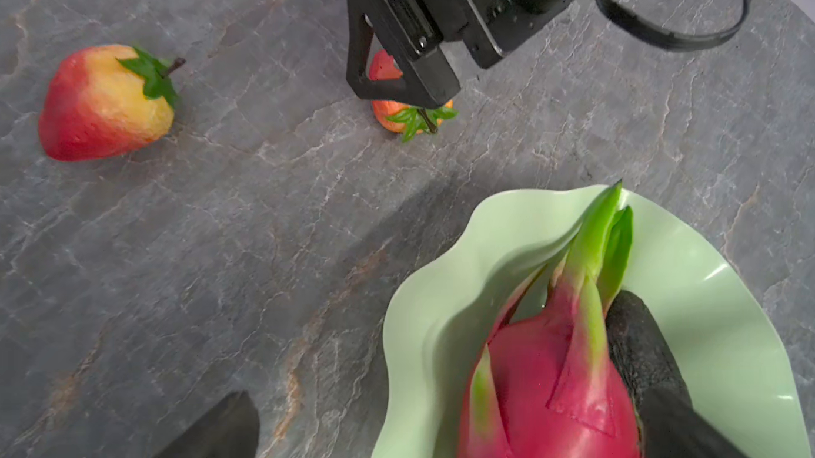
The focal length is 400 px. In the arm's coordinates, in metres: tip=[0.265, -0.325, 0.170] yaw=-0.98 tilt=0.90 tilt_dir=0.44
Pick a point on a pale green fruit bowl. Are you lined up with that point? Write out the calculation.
Pale green fruit bowl: at (722, 336)
Where the gripper would land if lowered straight down: (397, 401)
Error right in the image ≈ 0.190 m
Error up in the image ≈ 0.029 m
Image right, in the arm's axes = (cos(yaw), sin(yaw)) = (cos(-0.98), sin(-0.98)) = (0.557, -0.830)
Image up, in the arm's axes = (-sin(yaw), cos(yaw)) = (0.830, 0.557)
Move = error right × image right + error up × image up = 0.190 × (0.557, -0.830) + 0.029 × (0.830, 0.557) = (0.130, -0.142) m
Goal = tip + move = (0.265, -0.325) + (0.130, -0.142) = (0.395, -0.467) m
Distance to move = √(0.130² + (-0.142)²) = 0.193 m
Lined up (within 0.02 m)? 0.193 ≥ 0.02, so no
